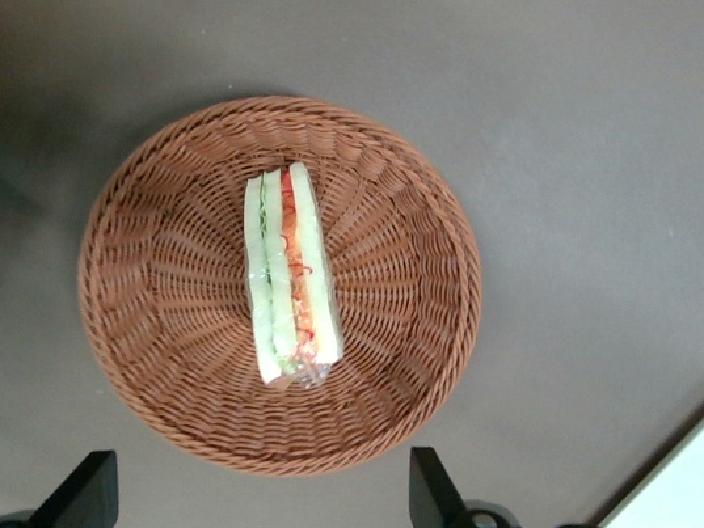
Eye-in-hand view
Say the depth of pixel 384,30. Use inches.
Pixel 384,30 lies at roughly 14.5 inches from the camera.
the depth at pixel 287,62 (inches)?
In camera coordinates, pixel 287,62 has a depth of 14.6 inches.
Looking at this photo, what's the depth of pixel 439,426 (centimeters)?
In this image, the depth of pixel 439,426 is roughly 46.2 centimeters.
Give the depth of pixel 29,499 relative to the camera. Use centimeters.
The camera sees pixel 29,499 at a depth of 46.8 centimeters.
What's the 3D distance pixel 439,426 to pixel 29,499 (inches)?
The 3D distance between pixel 439,426 and pixel 29,499 comes to 15.3 inches.
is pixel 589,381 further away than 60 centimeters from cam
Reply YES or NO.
NO
